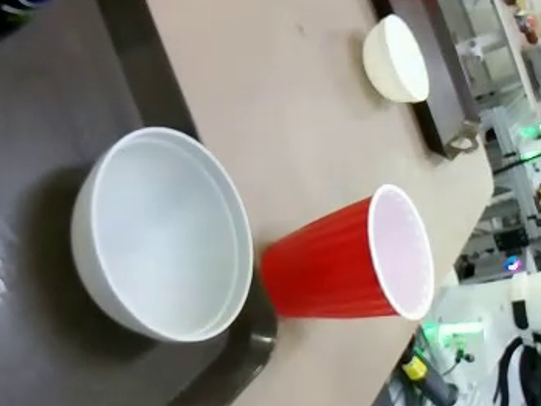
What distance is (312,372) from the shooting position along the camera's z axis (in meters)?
0.437

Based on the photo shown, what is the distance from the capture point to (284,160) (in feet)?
1.583

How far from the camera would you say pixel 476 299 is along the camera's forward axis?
979 mm

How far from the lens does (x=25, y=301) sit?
0.257 m

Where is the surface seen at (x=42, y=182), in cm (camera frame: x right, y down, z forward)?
(-12.2, -1.2, 28.4)

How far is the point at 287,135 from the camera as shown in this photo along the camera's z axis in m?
0.496

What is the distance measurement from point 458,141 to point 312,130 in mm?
435

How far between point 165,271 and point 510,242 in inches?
89.31

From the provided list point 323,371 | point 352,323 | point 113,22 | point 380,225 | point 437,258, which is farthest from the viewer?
point 437,258

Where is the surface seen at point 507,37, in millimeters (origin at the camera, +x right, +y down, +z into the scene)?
(878, -642, 1939)

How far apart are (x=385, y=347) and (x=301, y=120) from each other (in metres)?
0.239

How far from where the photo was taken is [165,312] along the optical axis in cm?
30.0

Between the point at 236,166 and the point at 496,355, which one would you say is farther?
the point at 496,355

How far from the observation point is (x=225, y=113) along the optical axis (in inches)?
17.03

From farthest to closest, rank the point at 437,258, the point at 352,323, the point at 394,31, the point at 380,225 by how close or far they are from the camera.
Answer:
the point at 437,258
the point at 394,31
the point at 352,323
the point at 380,225

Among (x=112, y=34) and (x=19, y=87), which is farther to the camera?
(x=112, y=34)

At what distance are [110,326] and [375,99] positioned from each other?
18.96 inches

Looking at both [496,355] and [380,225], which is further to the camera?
[496,355]

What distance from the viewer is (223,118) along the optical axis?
42.9 cm

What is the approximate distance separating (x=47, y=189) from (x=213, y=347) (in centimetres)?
14.8

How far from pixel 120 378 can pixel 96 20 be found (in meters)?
0.218

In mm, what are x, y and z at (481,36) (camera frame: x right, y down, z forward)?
(940, -778, 2371)

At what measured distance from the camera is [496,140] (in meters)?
2.235
